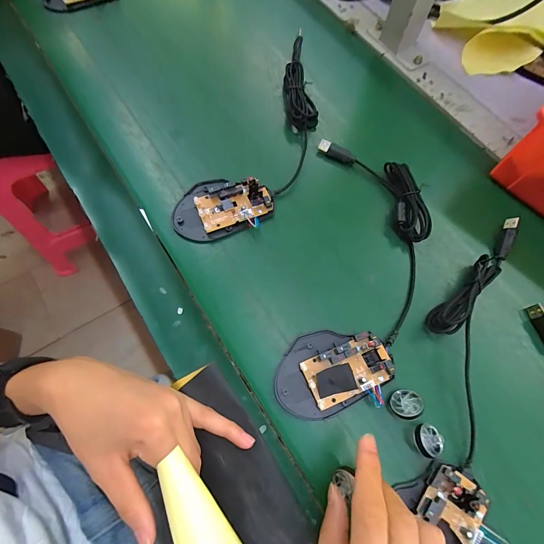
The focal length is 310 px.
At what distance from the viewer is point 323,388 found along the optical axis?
26.7 centimetres

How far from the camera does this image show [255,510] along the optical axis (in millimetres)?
231

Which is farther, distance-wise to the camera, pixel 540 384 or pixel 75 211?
pixel 75 211

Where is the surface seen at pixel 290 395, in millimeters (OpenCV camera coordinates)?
(16, 112, 269)

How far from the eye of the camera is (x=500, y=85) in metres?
0.453

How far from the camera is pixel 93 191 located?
343mm

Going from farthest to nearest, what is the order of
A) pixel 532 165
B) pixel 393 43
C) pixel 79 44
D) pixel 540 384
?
pixel 79 44
pixel 393 43
pixel 532 165
pixel 540 384

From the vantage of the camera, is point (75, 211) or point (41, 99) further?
point (75, 211)

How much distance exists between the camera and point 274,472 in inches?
9.36

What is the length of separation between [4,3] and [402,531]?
0.835 m

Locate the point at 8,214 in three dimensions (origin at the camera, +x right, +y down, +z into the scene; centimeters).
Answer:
(-75.5, -15.8, 86.5)

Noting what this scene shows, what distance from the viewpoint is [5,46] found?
1.458 feet

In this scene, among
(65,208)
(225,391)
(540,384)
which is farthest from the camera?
(65,208)

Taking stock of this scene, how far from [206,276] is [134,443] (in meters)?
0.167

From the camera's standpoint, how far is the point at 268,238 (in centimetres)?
34.0

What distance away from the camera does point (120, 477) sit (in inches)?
7.84

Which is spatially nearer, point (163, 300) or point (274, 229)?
point (163, 300)

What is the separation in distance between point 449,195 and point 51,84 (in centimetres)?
55.5

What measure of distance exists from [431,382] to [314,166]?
0.267 m

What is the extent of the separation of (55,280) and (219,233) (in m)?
1.060

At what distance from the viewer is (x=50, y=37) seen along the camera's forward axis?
0.570m

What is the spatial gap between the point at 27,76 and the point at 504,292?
646 millimetres

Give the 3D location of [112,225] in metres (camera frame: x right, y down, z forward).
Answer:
(-0.175, -0.048, 0.333)
